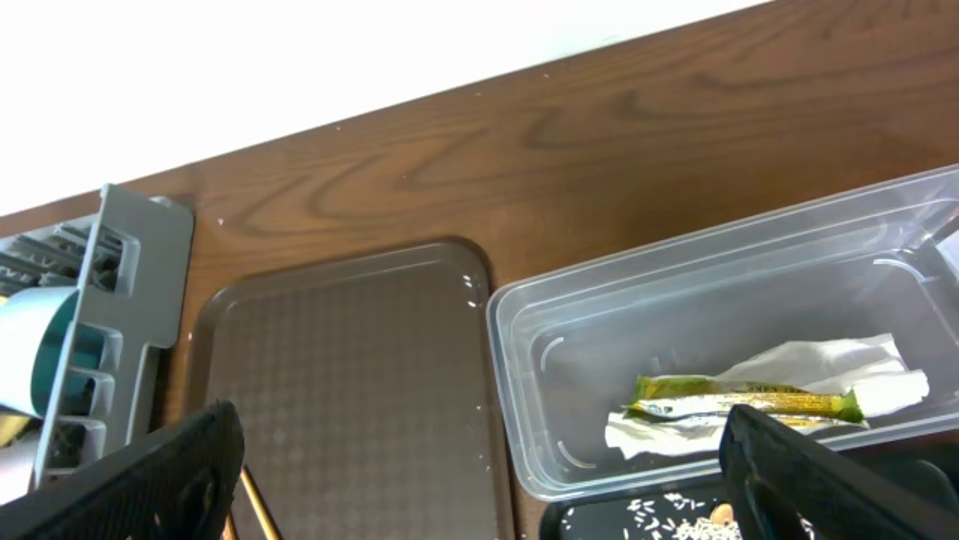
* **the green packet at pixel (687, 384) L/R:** right
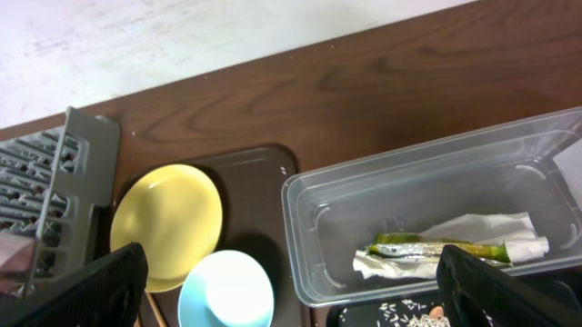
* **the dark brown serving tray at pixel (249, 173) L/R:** left
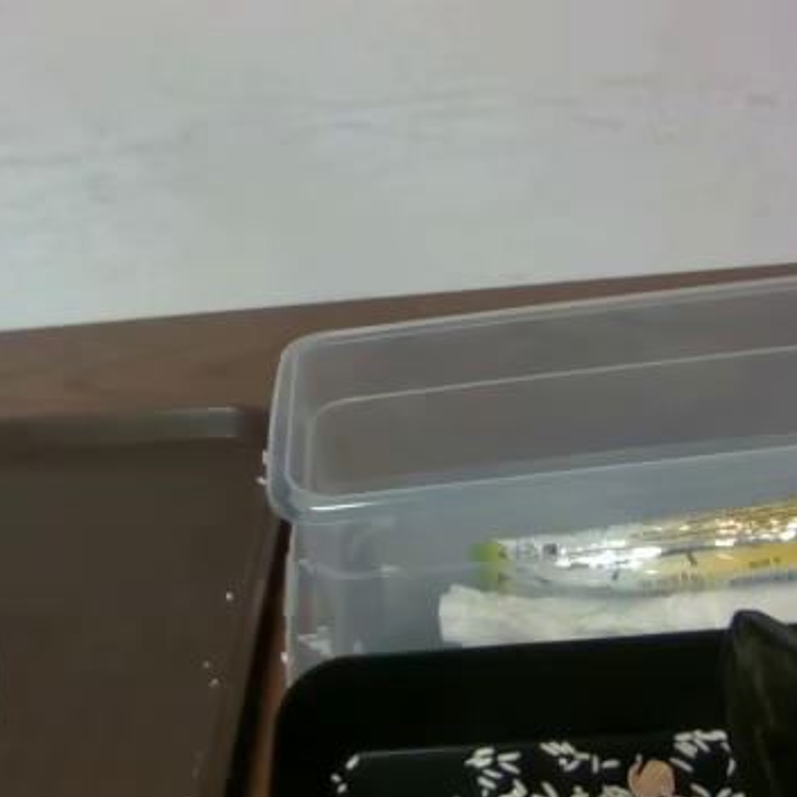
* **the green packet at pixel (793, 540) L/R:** right
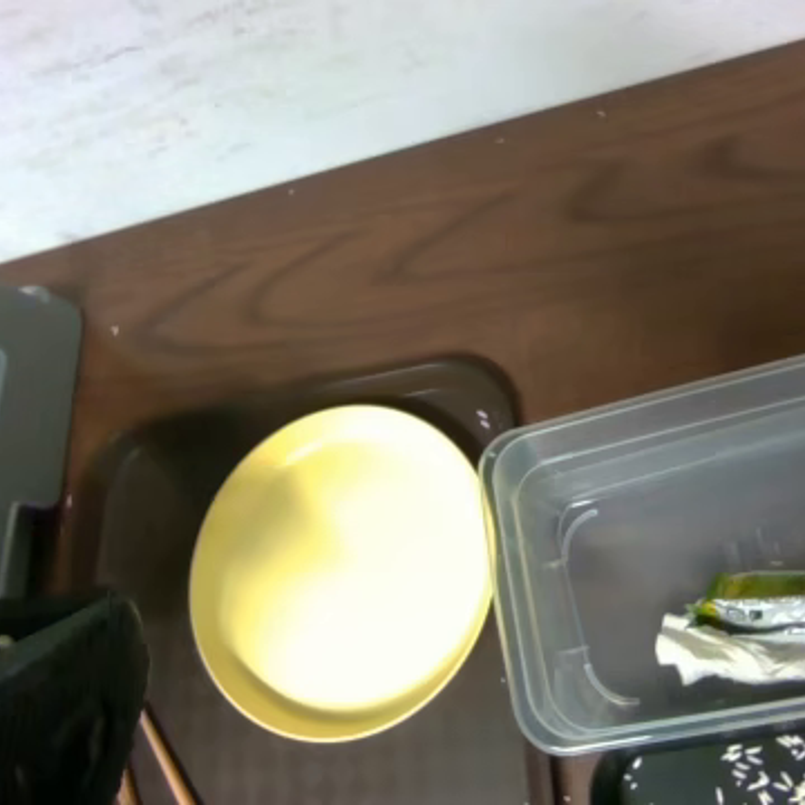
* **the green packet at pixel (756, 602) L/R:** right
